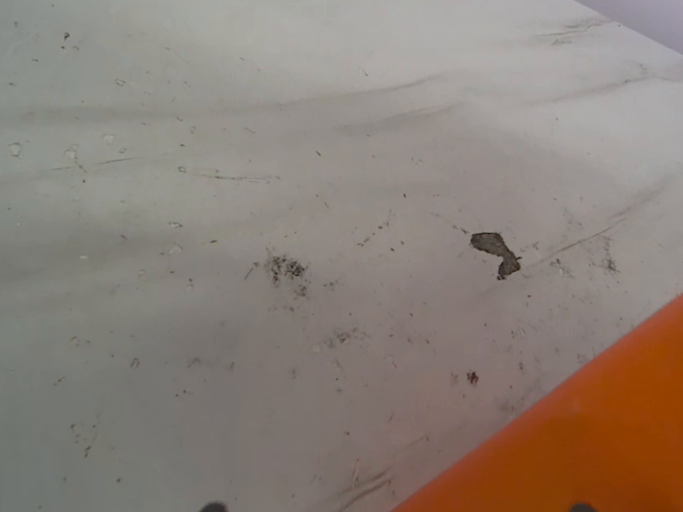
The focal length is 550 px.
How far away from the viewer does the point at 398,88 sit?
1.074 ft

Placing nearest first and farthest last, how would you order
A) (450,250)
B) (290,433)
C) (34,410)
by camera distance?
1. (34,410)
2. (290,433)
3. (450,250)

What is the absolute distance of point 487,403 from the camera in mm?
254

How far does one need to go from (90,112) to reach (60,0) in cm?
6.2

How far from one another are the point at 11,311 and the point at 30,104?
86mm

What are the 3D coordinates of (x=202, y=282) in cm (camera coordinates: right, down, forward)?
(-5.5, 1.0, 23.2)

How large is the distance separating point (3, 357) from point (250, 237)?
9.6 centimetres

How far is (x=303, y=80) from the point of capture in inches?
11.86

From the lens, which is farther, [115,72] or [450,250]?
[450,250]

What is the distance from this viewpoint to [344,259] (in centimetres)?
26.0

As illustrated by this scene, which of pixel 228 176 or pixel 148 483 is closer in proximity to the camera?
pixel 148 483

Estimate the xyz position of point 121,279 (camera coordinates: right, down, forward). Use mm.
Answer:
(-83, 8, 222)

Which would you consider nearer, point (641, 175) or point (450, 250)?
point (450, 250)

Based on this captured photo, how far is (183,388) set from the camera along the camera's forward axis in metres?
0.21

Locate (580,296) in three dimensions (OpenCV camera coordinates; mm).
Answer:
(140, 22, 307)

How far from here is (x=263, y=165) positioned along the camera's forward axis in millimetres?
267

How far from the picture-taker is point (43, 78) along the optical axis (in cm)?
24.7

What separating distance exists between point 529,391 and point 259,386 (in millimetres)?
133

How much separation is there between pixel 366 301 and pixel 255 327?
5.3 cm

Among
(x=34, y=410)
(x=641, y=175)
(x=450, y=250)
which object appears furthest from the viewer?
(x=641, y=175)

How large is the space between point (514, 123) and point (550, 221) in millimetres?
72

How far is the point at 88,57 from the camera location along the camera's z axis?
0.851 feet

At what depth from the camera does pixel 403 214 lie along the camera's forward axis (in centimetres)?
28.6
